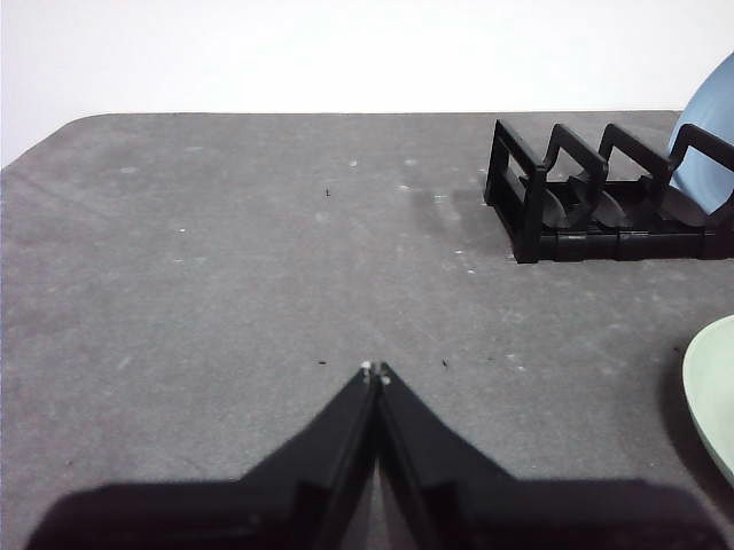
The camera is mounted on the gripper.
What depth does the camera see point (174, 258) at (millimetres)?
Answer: 404 mm or so.
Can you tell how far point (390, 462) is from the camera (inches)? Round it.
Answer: Roughly 4 in from the viewpoint.
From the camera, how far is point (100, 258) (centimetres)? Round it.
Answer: 40 cm, roughly.
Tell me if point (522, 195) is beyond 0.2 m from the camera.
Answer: yep
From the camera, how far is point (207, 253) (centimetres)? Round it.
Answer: The depth is 41 cm.
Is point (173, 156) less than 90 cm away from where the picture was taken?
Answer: yep
